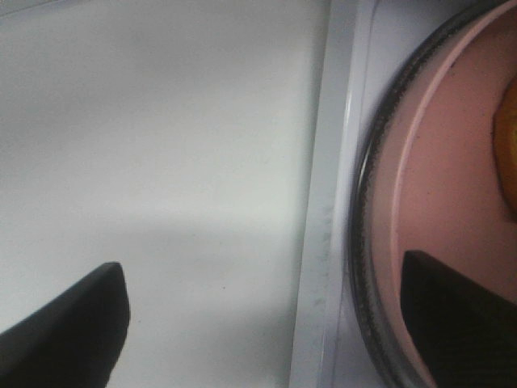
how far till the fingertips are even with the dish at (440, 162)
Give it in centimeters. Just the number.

8.0

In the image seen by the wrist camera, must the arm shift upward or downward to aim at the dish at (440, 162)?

up

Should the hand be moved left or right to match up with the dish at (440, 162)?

right

